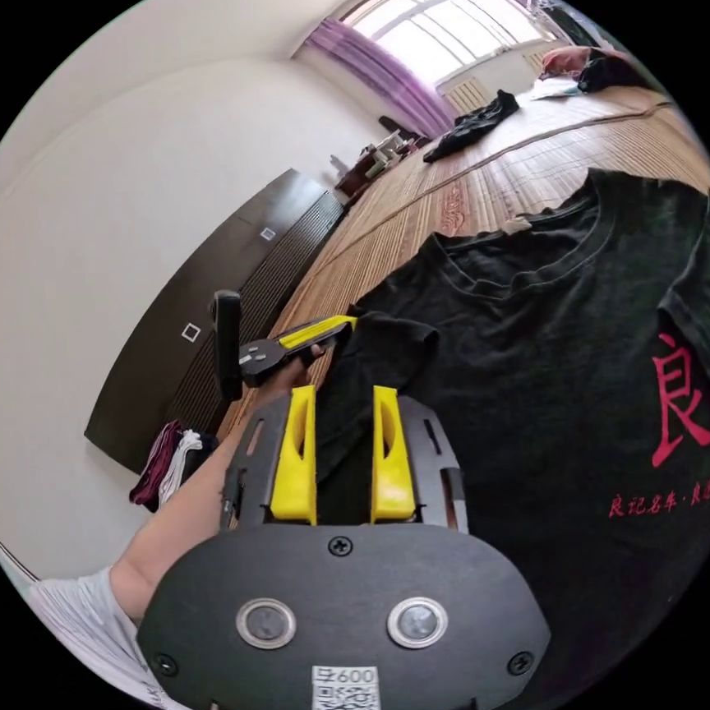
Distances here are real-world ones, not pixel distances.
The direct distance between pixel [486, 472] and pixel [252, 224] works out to 2.48 m.
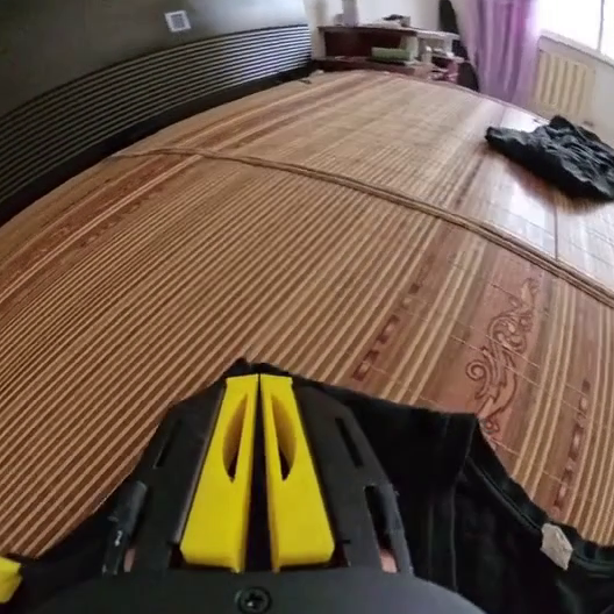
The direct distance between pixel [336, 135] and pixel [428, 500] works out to 1.04 m.
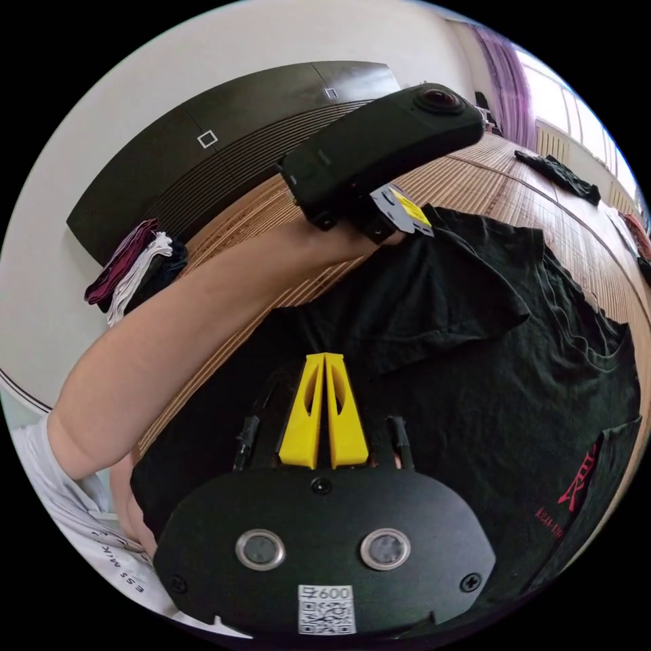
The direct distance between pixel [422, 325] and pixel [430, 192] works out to 0.44 m.
